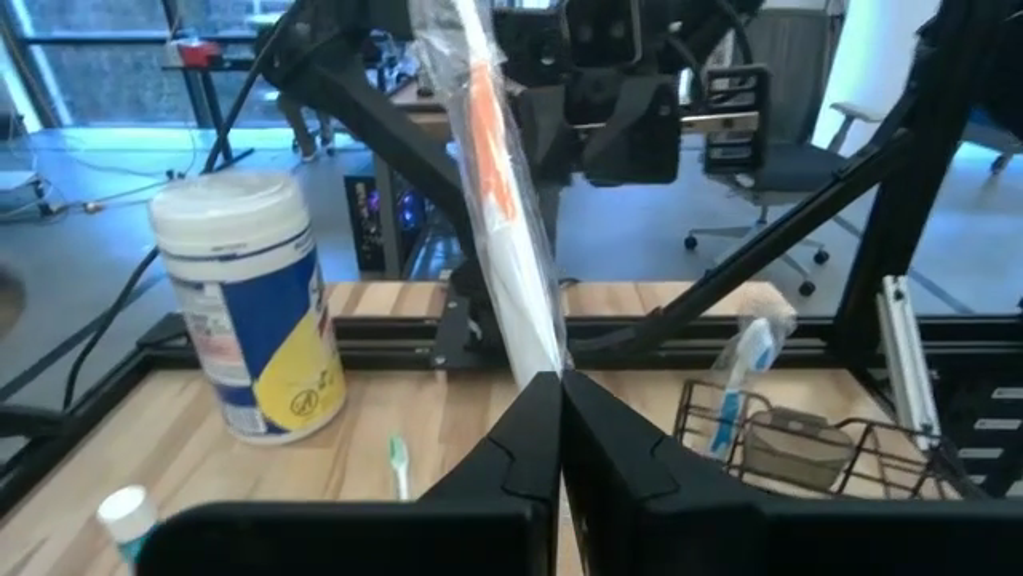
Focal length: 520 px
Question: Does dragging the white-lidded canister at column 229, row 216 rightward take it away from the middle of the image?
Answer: No.

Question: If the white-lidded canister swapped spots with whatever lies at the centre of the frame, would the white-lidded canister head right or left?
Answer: Right.

